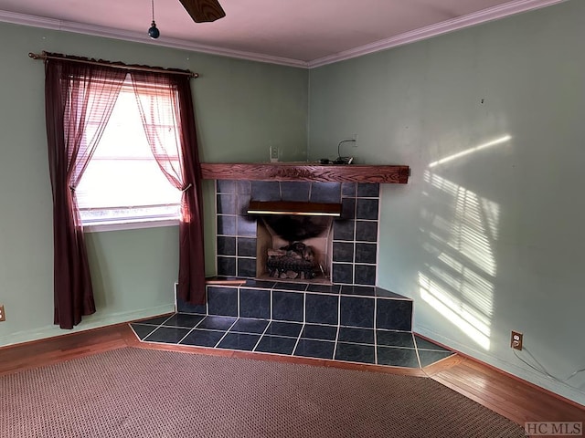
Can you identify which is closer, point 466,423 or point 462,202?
point 466,423

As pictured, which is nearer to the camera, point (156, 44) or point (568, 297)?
point (568, 297)

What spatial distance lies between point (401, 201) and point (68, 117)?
2644mm

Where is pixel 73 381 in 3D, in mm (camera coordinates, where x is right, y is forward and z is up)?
(-1382, 2562, -1030)

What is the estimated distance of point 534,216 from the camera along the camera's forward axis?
2.52m

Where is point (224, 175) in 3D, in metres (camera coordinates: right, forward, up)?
(-0.60, 3.56, 0.38)

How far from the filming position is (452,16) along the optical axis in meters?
2.74

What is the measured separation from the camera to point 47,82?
2.90m

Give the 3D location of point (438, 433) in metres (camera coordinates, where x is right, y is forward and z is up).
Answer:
(0.76, 2.11, -1.12)

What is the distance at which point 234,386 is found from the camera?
252cm

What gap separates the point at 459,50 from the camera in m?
2.85

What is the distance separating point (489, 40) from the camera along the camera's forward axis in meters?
2.67

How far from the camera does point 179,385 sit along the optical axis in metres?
2.53

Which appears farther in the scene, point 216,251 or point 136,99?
point 216,251

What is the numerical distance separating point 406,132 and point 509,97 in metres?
0.83

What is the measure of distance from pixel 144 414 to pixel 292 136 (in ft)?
9.24

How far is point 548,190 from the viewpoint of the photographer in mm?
2436

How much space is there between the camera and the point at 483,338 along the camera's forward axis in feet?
9.36

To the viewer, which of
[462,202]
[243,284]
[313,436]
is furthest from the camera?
[243,284]

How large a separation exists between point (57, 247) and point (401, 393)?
261cm

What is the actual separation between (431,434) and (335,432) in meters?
0.50

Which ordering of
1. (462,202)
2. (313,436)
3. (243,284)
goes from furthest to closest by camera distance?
(243,284), (462,202), (313,436)

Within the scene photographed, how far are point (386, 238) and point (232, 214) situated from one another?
55.6 inches
